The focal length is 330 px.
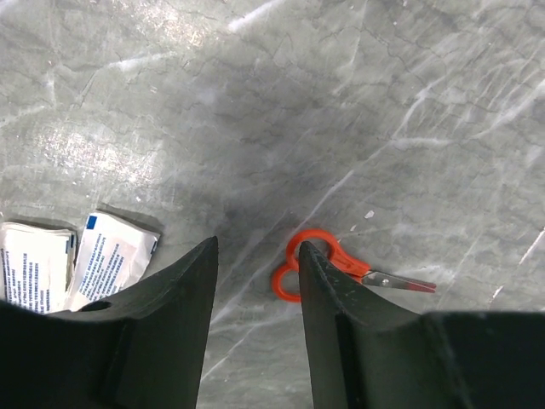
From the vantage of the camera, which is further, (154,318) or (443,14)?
(443,14)

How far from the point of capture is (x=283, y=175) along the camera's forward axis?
0.149 m

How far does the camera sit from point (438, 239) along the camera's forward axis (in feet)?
0.569

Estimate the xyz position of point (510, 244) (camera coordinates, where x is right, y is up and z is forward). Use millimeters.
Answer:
(132, -21, 182)

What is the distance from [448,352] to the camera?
0.104ft

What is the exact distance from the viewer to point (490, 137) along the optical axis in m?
0.157

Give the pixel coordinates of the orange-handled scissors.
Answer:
(362, 272)

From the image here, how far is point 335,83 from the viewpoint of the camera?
0.452 ft

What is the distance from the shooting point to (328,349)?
74 mm

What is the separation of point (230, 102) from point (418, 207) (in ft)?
0.340

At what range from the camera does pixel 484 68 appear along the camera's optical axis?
0.145 metres

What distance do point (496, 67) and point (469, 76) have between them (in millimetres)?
13

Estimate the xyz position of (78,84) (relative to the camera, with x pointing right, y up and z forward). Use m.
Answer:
(-0.072, 0.046, 0.124)

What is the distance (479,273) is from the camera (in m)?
0.186

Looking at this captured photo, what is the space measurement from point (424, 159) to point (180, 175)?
0.366ft

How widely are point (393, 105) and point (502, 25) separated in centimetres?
5.5

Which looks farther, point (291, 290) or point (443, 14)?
point (291, 290)

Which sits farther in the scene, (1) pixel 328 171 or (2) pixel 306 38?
(1) pixel 328 171
